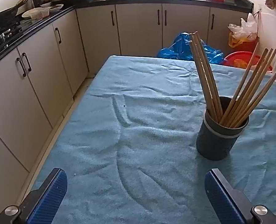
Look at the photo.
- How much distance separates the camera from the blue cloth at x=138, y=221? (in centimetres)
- It's about 26.9 cm away.
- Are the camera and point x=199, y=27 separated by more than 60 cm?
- yes
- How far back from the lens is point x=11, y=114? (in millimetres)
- Its depth is about 884 mm.
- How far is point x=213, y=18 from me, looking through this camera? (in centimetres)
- About 125.7 cm.
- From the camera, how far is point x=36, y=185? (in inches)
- That's 12.2 in.
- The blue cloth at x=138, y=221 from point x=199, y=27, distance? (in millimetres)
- About 1441 mm apart.
